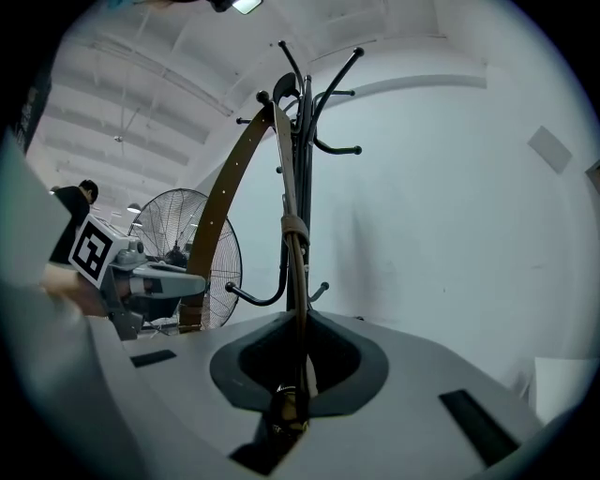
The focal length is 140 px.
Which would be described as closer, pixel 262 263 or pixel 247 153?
pixel 247 153

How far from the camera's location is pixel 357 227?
0.555 metres

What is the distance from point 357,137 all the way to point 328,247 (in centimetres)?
60.5

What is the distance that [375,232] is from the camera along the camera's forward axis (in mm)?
515

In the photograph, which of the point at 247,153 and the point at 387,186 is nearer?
the point at 247,153

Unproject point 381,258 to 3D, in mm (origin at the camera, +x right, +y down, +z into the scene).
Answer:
(298, 65, 488)

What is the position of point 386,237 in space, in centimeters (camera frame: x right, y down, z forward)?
(32.3, -1.3, 49.0)

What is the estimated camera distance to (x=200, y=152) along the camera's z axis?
2.397 m

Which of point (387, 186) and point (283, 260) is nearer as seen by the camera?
point (283, 260)

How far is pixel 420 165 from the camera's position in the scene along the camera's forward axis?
445 mm

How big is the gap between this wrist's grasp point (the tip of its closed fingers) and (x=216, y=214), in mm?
147

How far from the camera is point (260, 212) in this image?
2.980 feet

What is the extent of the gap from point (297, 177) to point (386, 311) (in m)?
0.528

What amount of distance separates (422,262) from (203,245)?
604 mm

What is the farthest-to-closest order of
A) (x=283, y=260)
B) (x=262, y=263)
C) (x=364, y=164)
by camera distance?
(x=262, y=263), (x=364, y=164), (x=283, y=260)

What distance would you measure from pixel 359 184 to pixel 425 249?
14.86 inches

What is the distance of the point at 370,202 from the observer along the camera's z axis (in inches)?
21.36

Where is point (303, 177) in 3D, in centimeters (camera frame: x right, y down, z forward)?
(0.3, -11.7, 24.7)

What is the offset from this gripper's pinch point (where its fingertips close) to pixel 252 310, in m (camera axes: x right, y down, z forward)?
(-0.292, 0.374, 0.683)

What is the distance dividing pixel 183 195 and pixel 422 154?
1.145 m

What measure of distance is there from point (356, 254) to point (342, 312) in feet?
0.794

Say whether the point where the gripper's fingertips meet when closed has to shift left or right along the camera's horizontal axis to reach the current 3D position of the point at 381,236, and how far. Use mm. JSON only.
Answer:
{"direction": "right", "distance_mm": 312}

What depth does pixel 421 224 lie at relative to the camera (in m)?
0.426

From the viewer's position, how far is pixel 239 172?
175 mm

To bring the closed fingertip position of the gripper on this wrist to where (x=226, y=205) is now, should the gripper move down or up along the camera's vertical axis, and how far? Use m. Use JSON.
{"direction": "up", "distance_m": 0.099}

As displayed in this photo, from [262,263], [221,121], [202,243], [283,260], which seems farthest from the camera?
[221,121]

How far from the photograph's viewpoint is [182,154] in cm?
262.9
